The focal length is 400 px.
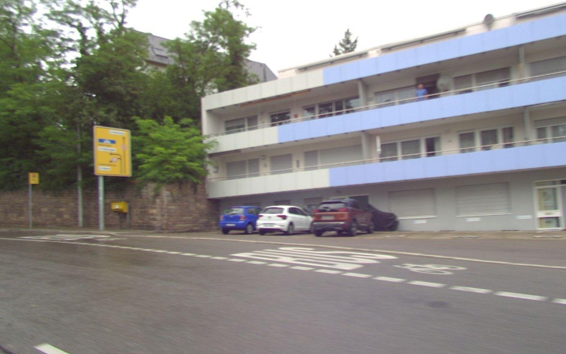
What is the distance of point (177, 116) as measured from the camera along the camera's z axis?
27325 millimetres

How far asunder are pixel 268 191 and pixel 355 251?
13.3m

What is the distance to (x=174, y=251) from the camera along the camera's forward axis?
1204 centimetres

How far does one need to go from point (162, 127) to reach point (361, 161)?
13.6 m

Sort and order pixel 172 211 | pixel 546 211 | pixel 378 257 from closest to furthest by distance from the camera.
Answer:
pixel 378 257, pixel 546 211, pixel 172 211

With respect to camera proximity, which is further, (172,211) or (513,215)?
(172,211)

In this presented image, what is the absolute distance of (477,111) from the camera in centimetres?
1825

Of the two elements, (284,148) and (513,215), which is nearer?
(513,215)

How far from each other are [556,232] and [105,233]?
2021cm

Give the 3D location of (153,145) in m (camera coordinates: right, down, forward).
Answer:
(-8.17, -1.91, 26.04)

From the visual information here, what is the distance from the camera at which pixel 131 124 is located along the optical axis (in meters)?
25.4

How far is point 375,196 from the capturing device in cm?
2181

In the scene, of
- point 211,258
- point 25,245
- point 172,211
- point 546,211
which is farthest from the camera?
point 172,211

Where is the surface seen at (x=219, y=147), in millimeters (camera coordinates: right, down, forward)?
(-3952, -1796, 25415)

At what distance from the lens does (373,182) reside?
20.4 meters

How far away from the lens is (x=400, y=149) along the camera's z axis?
21.5 metres

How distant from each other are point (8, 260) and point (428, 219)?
17.6m

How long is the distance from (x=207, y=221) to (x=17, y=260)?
14796mm

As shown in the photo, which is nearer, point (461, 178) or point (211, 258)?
point (211, 258)

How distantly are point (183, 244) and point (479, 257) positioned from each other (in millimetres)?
9911

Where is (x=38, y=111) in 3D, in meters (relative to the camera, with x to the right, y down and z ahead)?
(-15.92, -4.12, 27.43)

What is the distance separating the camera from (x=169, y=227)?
22.5 meters

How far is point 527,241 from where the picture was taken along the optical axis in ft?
37.7
